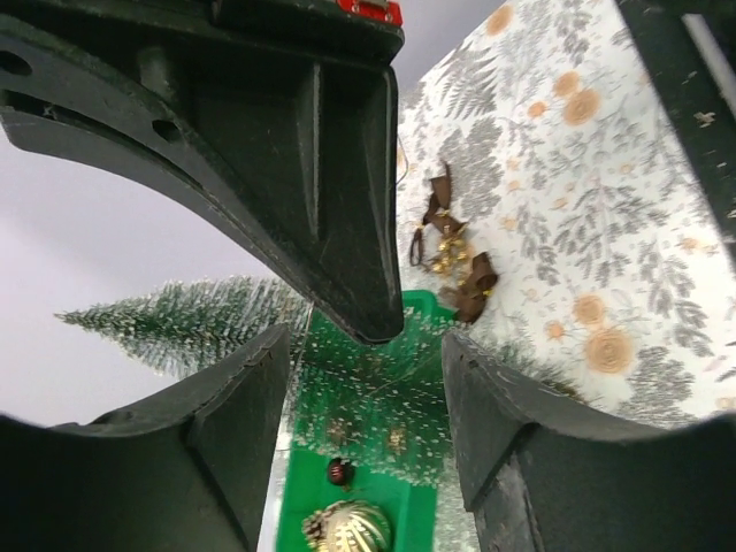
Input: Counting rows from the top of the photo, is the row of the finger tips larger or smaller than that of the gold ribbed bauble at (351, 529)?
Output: The row number is smaller for the finger tips.
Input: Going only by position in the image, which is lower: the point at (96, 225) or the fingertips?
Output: In the image, the fingertips appear lower than the point at (96, 225).
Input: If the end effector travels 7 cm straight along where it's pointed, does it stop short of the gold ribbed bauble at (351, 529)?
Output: No
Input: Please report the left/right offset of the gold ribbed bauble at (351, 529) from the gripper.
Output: 0.019 m to the left, roughly.
